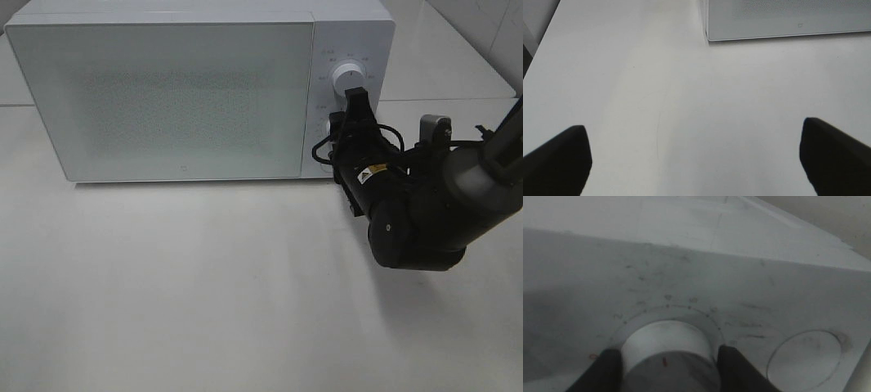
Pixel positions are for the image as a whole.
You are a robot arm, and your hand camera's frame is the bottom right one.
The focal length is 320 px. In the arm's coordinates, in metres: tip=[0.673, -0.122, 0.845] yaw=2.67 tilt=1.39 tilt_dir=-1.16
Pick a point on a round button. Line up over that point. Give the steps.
Round button: at (807, 361)
Spot straight below the gripper: (666, 371)
Error right in the picture ≈ -0.004 m
Error up in the picture ≈ 0.005 m
Picture right, in the arm's axes = (cos(yaw), sin(yaw)) = (cos(2.67), sin(2.67)) = (-0.891, 0.454)
Picture up, in the arm's axes = (-sin(yaw), cos(yaw)) = (-0.454, -0.891)
Move = error right × picture right + error up × picture up = -0.004 × (-0.891, 0.454) + 0.005 × (-0.454, -0.891) = (0.001, -0.006) m
Target = tip + move = (0.673, -0.122) + (0.001, -0.006) = (0.674, -0.128) m
Distance to move = √(0.001² + (-0.006)²) = 0.006 m
Lined up to begin with (within 0.02 m)? 0.006 < 0.02, so yes
